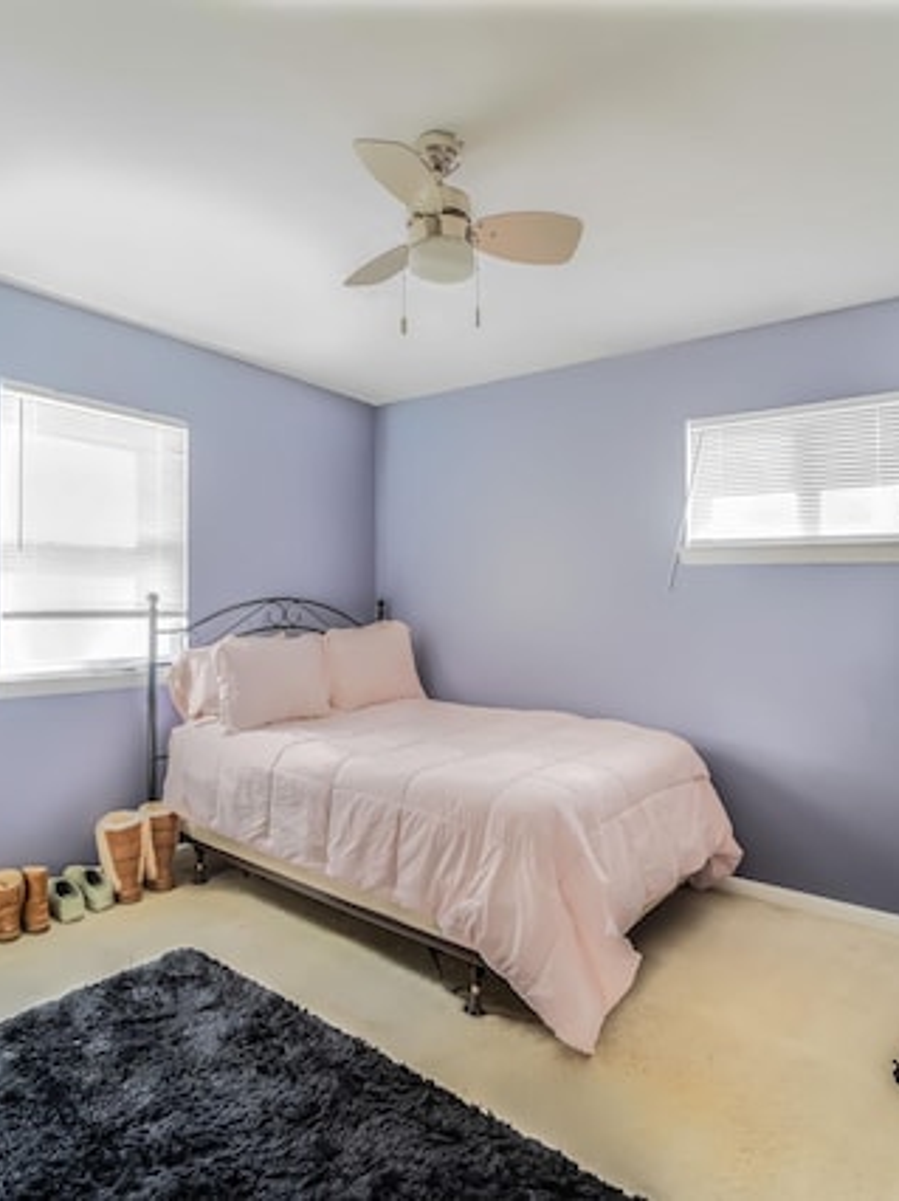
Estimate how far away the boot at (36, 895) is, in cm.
267.2
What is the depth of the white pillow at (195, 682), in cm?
332.0
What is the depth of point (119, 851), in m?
2.949
